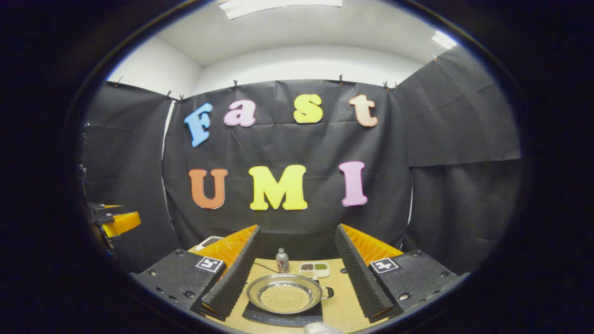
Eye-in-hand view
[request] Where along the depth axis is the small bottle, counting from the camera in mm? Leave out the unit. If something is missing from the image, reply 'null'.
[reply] 621
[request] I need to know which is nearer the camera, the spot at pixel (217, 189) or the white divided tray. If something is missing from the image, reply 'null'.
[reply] white divided tray
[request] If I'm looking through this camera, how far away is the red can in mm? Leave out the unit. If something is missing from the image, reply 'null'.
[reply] null
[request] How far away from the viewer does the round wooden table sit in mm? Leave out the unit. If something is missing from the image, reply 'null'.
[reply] null
